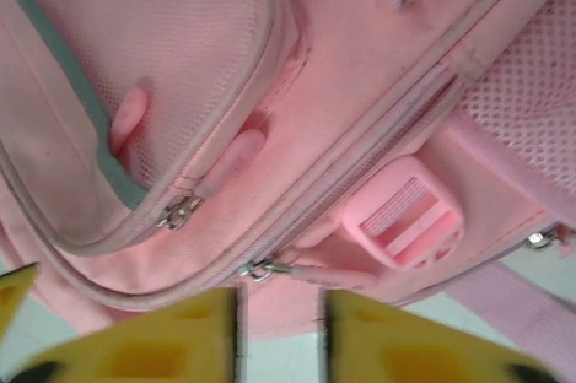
Identify whether the buckle near 403,219 is left or right of the gripper in the image.
Answer: right
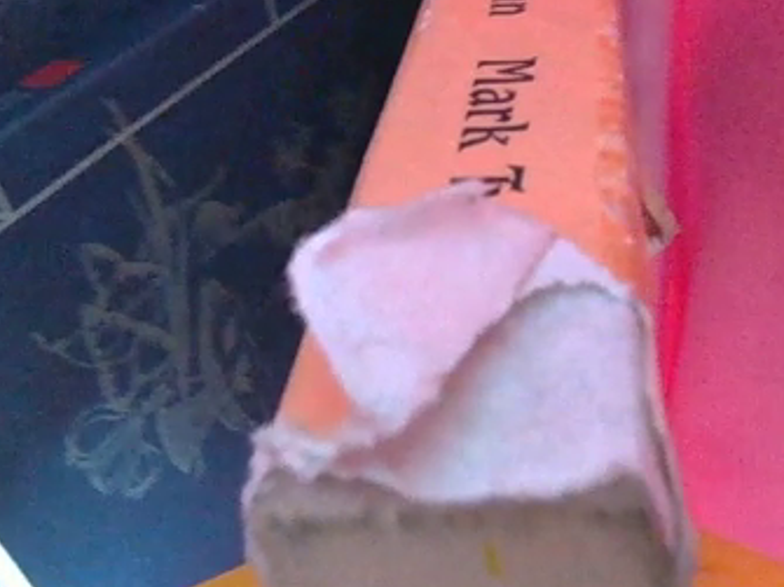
Identify whether the dark blue patterned cover near 99,85 is left or right of the gripper in the image.
Answer: left
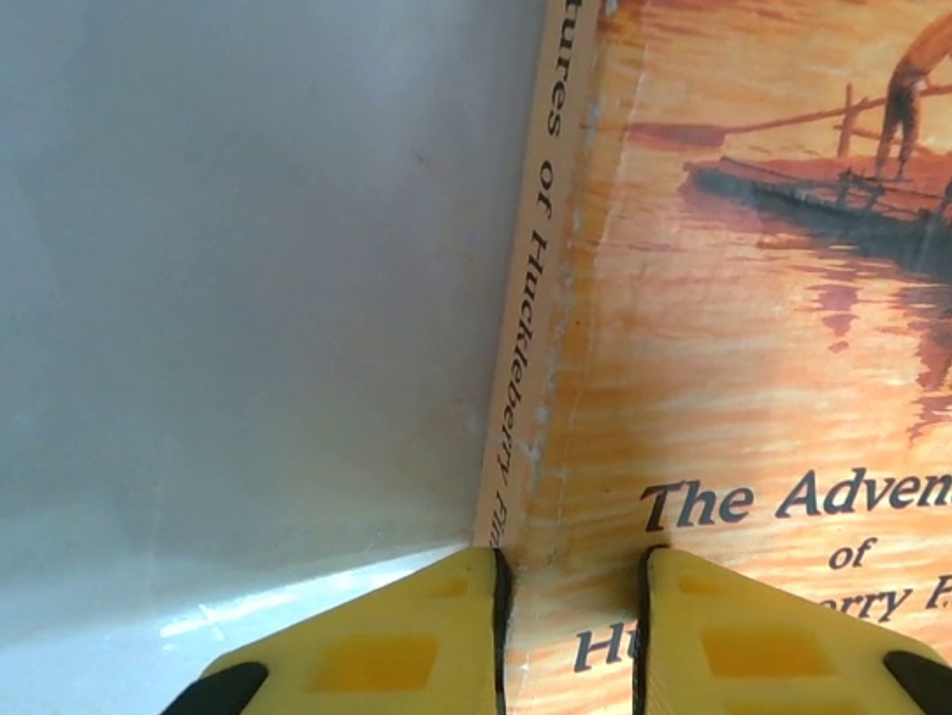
Identify whether the cover near 791,348 is left or right of the gripper in the image.
Answer: right
